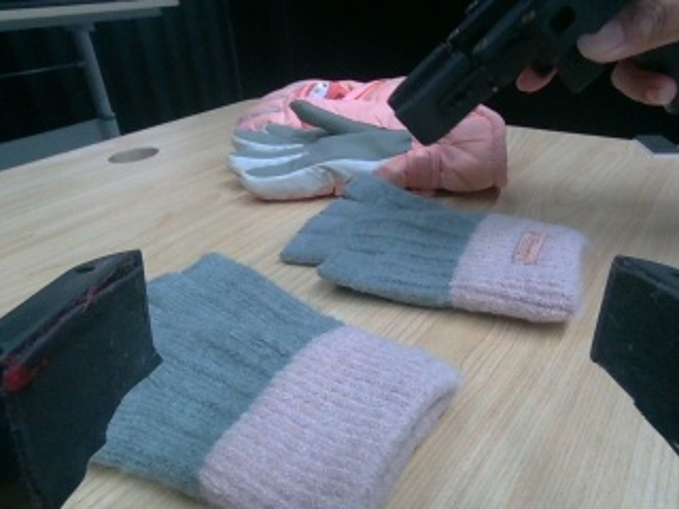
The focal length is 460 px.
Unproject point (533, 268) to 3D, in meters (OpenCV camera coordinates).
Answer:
(0.089, 0.006, 0.214)

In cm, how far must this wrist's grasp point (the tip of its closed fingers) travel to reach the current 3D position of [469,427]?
7.9

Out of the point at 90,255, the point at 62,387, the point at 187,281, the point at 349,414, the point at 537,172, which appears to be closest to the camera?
the point at 62,387

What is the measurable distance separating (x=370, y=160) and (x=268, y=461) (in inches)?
8.90

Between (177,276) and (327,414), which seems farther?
(177,276)

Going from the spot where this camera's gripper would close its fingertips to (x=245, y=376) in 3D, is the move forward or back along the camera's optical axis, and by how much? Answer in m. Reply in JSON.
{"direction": "forward", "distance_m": 0.055}

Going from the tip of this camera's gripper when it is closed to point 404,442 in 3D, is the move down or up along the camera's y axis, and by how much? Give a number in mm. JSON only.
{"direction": "down", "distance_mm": 50}

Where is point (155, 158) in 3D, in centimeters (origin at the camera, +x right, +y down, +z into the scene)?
(-18.3, -9.6, 45.5)

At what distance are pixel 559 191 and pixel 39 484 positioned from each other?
336mm

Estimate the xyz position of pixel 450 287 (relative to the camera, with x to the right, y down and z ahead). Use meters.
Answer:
(0.052, 0.015, 0.215)

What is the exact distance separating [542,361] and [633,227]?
0.141 meters

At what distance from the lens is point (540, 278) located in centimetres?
20.7

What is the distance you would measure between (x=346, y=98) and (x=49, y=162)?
1.023 ft

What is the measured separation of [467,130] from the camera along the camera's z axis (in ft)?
0.997

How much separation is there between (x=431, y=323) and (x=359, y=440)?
0.271ft

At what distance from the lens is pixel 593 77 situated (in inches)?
8.35

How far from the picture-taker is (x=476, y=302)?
0.689 feet

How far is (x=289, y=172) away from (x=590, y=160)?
0.801 ft

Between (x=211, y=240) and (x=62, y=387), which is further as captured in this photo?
(x=211, y=240)

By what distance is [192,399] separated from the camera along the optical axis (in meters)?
0.164

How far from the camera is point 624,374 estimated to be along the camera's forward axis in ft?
0.273

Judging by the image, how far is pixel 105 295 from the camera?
78mm

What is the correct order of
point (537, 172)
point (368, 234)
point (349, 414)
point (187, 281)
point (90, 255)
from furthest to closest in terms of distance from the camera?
point (537, 172), point (90, 255), point (368, 234), point (187, 281), point (349, 414)

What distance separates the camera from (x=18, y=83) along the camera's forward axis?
1660mm

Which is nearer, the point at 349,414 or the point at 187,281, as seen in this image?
the point at 349,414

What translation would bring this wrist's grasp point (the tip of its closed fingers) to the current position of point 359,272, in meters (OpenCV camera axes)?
(0.003, 0.001, 0.117)

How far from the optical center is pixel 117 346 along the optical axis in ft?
0.267
